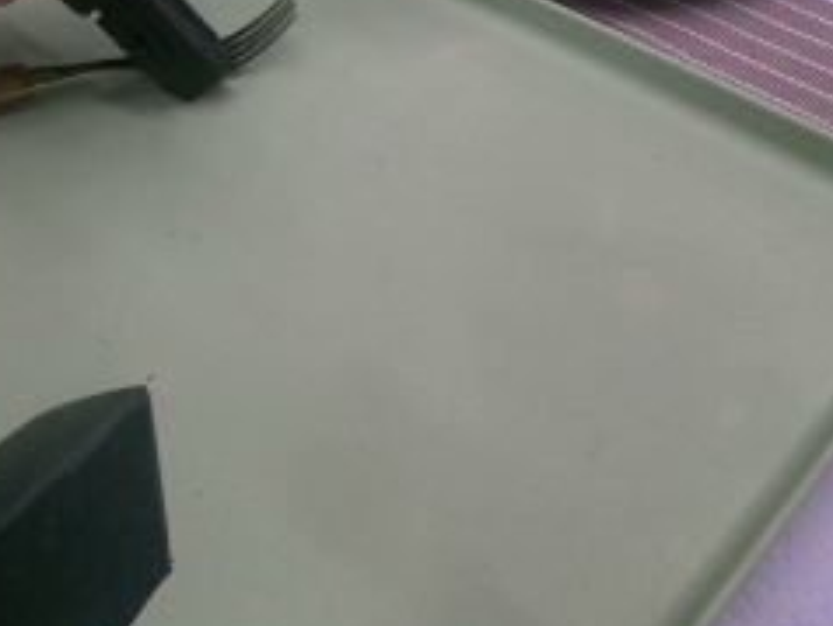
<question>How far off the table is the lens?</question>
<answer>The camera is at 178 mm.</answer>
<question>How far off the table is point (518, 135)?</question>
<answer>Its height is 0 mm.</answer>
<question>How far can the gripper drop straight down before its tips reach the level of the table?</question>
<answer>The drop is 80 mm.</answer>
